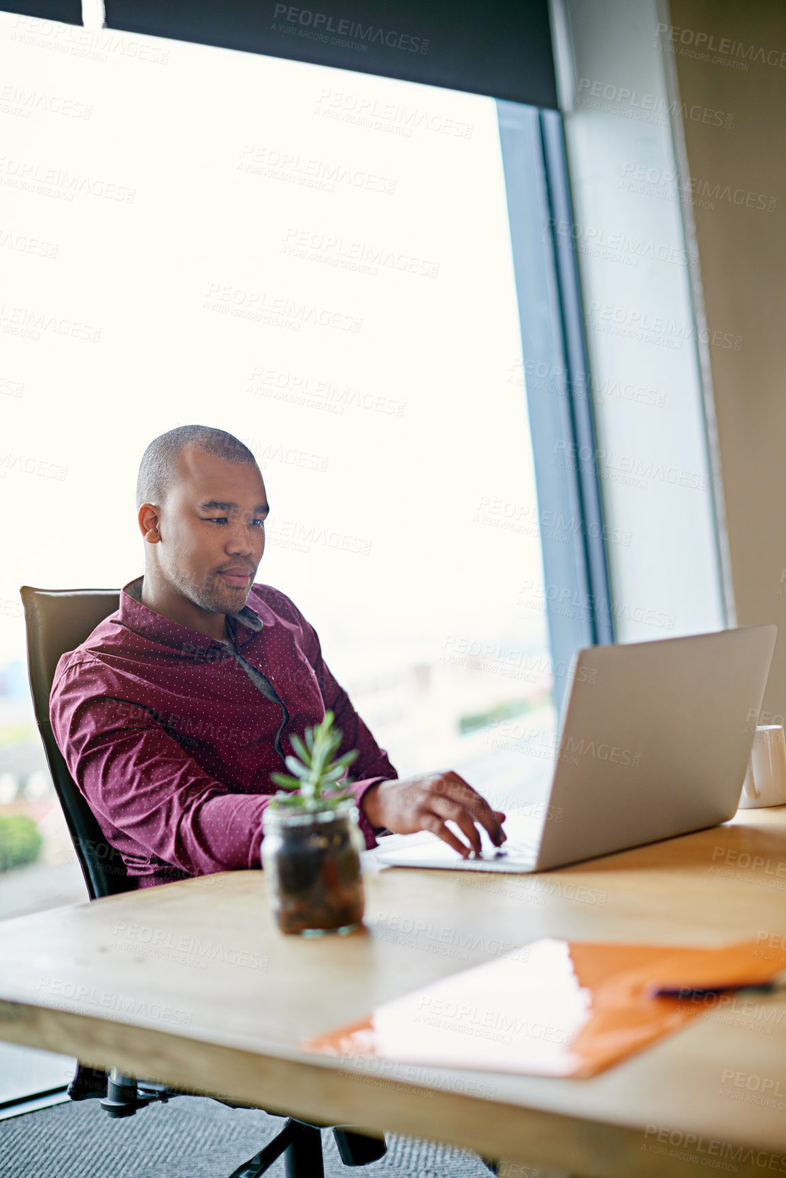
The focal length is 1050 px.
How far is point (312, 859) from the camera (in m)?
0.933
